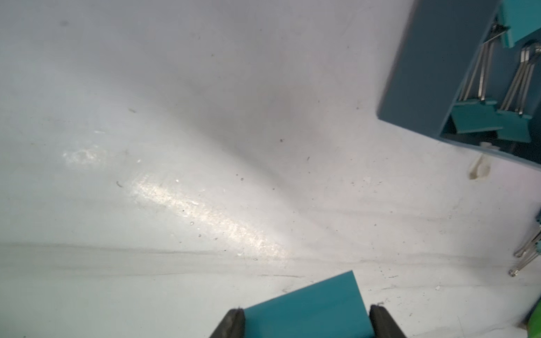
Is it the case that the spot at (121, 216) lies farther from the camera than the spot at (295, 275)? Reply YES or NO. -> NO.
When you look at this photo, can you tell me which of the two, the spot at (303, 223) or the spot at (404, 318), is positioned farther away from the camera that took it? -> spot at (404, 318)
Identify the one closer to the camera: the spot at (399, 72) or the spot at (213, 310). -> spot at (399, 72)
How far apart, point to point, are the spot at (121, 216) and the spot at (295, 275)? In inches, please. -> 5.4
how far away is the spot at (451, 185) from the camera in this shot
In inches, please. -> 8.6
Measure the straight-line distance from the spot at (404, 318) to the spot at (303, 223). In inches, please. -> 8.6
